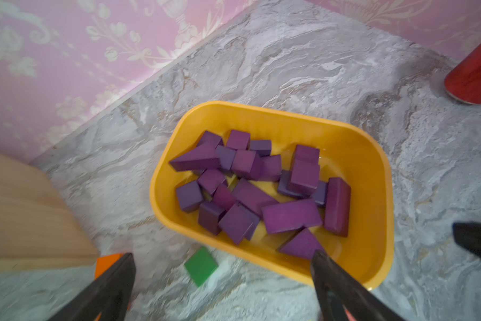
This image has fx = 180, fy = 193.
### Give the along-axis distance from the fingertip plane to the purple wedge at column 300, row 244. Give it in metres. Number only.
0.07

### For the purple wedge at column 300, row 244, what's the left/right correction for the gripper? Give it in metres.
right by 0.08

